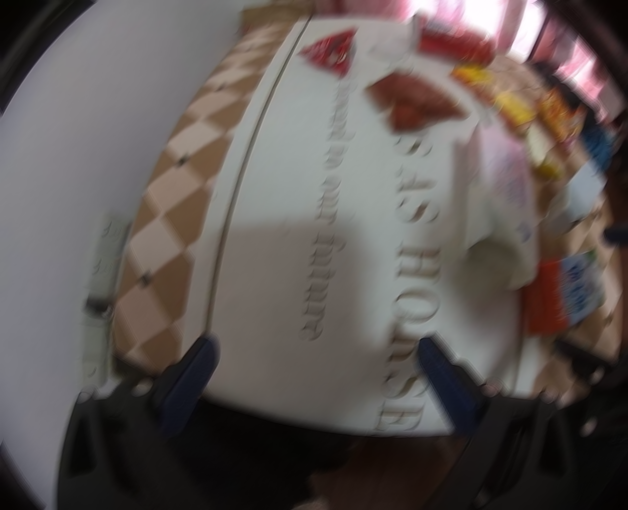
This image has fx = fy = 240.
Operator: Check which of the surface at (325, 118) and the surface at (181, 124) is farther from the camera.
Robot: the surface at (181, 124)
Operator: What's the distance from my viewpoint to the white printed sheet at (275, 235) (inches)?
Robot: about 5.9 in
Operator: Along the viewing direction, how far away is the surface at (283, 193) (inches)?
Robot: about 6.1 in
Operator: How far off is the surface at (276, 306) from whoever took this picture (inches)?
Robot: about 5.5 in
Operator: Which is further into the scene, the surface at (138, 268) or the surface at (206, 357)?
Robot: the surface at (138, 268)
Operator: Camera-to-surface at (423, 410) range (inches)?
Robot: about 4.4 in
